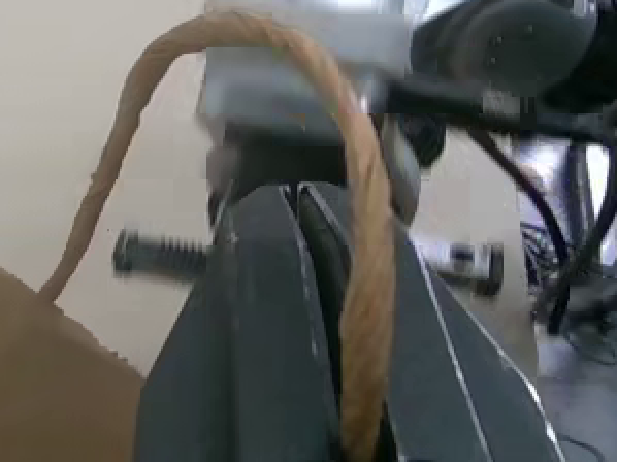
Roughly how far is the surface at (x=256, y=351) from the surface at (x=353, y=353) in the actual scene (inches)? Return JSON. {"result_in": 0.3}
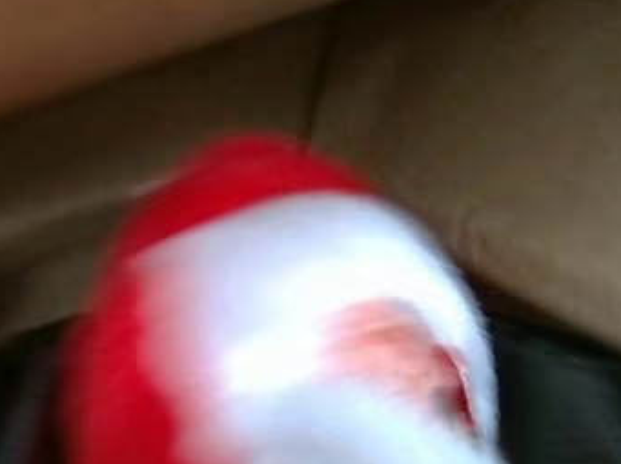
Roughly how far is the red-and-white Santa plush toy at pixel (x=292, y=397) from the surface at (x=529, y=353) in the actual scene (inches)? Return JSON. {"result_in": 1.2}
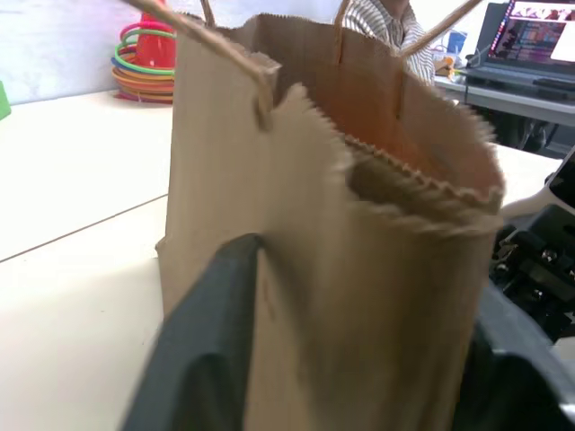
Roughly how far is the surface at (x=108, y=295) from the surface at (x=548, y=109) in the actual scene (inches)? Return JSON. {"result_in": 45.0}
